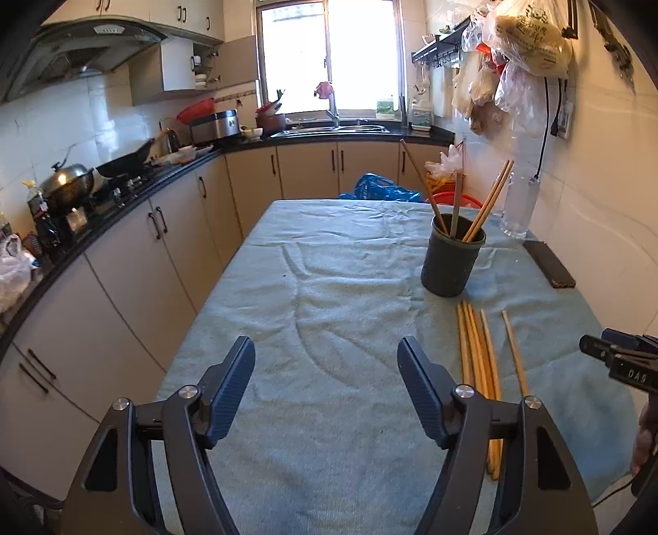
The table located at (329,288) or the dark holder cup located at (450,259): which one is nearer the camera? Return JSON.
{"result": "dark holder cup"}
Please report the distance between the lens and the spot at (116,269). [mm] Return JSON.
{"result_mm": 674}
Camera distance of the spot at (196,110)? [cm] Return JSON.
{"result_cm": 141.6}
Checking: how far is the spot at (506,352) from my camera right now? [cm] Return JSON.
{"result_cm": 26.0}
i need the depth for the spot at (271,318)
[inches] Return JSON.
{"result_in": 13.1}
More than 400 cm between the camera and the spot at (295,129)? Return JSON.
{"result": false}
